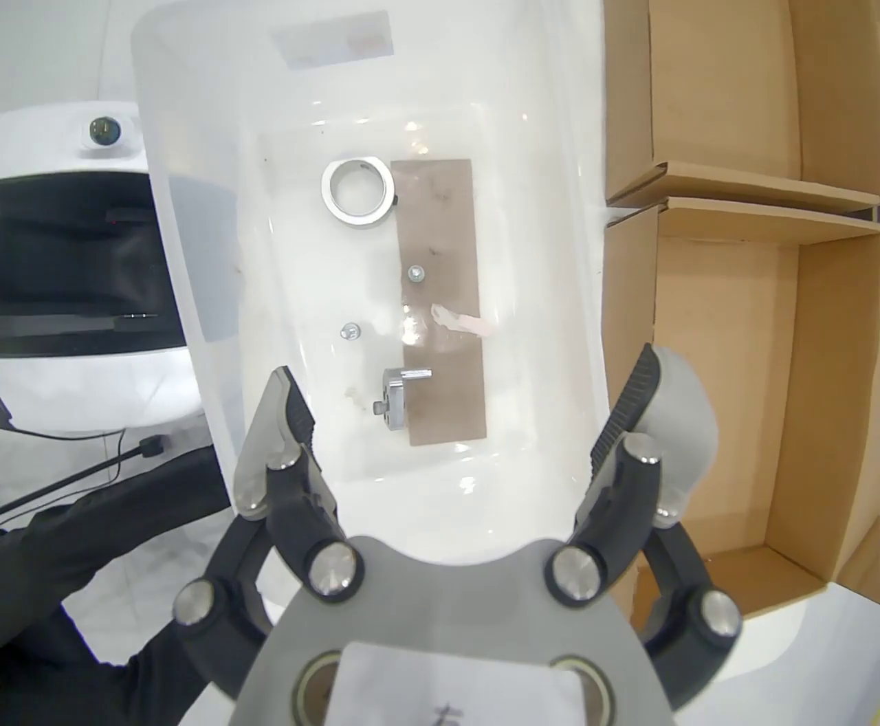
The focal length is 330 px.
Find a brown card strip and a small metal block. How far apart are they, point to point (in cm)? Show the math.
Brown card strip: at (441, 221), depth: about 24.7 cm
Small metal block: at (394, 408), depth: about 25.2 cm
Difference in the image plane: about 14.5 cm
Depth difference = 25.2 - 24.7 = 0.5 cm
Straight-line distance = sqrt(difference in the image plane^2 + depth difference^2) = sqrt(14.5^2 + 0.5^2) = 14.5 cm
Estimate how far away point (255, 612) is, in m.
0.068
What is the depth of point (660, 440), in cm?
8.5
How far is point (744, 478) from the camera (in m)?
0.312
